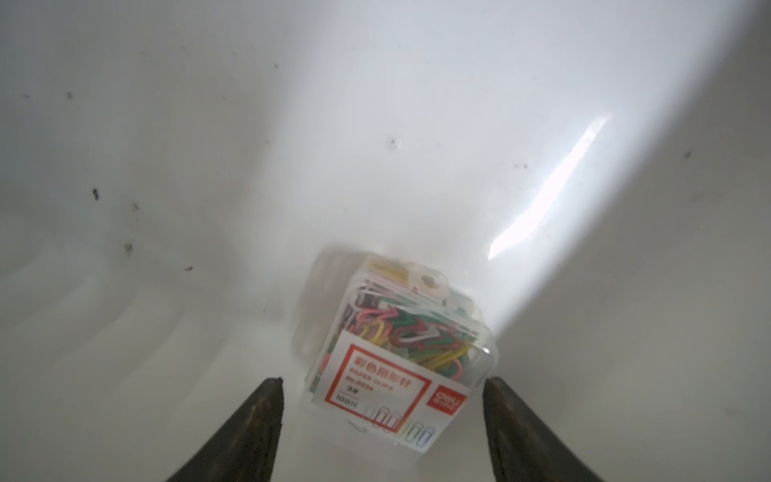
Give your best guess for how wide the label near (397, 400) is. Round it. 5 centimetres
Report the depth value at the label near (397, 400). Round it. 10 centimetres
